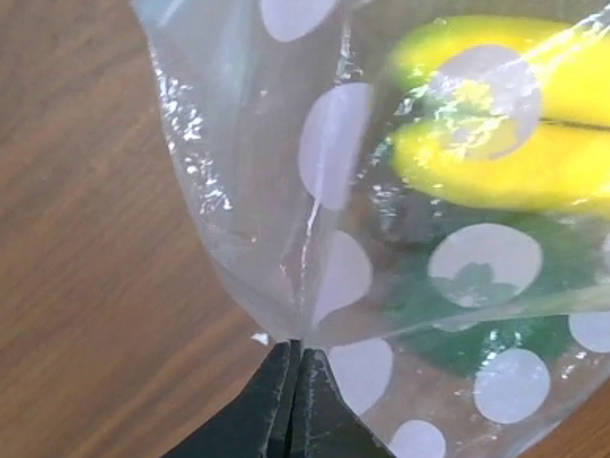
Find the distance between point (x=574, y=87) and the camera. 7.0 inches.
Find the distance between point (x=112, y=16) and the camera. 9.8 inches.
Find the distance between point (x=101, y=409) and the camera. 12.0 inches.
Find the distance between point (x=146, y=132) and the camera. 10.4 inches.
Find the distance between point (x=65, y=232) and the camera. 10.9 inches.
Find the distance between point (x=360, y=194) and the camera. 7.0 inches.
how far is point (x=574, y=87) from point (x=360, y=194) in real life 2.8 inches.
